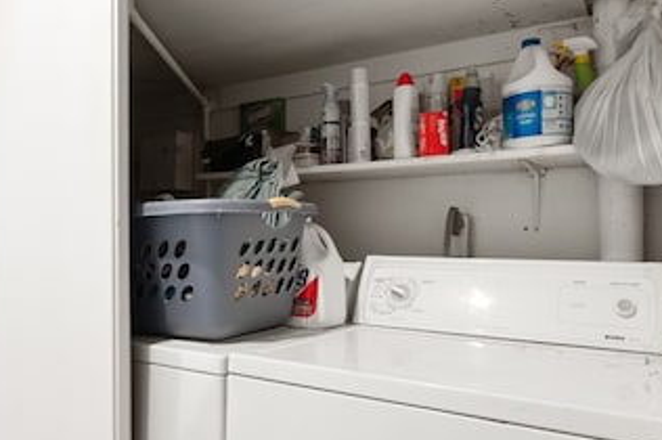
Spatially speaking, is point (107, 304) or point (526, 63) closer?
point (107, 304)

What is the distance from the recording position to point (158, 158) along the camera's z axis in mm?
1970

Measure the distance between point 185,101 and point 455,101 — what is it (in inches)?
41.4

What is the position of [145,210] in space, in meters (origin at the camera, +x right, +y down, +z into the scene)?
(-0.41, -0.02, 1.20)

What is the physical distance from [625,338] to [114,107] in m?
1.12

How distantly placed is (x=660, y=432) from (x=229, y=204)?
2.67 ft

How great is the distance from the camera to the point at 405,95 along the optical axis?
157cm

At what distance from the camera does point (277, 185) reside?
1.35 metres

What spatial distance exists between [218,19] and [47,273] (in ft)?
2.73

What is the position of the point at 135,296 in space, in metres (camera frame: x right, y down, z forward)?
(-0.46, 0.18, 1.28)

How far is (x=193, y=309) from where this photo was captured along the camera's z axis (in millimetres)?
1169

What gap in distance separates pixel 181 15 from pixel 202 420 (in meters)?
1.08

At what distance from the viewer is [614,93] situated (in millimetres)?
1146

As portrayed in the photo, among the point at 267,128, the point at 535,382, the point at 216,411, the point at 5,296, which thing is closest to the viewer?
the point at 535,382

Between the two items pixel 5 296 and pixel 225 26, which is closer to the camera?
pixel 5 296

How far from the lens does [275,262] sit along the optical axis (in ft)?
4.31

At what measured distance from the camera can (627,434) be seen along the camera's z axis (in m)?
0.68

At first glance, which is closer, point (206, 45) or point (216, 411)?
point (216, 411)

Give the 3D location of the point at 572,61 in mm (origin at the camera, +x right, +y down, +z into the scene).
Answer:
(585, -382, 1394)

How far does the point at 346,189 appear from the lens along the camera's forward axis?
1873mm

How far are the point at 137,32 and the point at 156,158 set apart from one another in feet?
1.87

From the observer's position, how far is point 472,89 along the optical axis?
1.52m

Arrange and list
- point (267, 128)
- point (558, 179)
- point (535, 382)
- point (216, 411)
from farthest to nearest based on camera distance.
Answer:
point (267, 128), point (558, 179), point (216, 411), point (535, 382)
